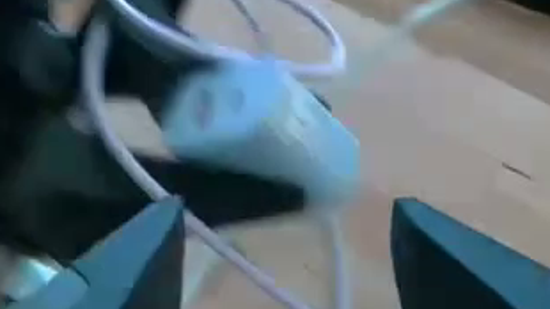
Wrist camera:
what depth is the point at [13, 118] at 17.7 cm.
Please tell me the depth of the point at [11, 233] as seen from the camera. 16.4 cm.
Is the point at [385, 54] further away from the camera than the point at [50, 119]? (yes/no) Yes.
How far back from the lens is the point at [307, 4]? 42.9 cm.
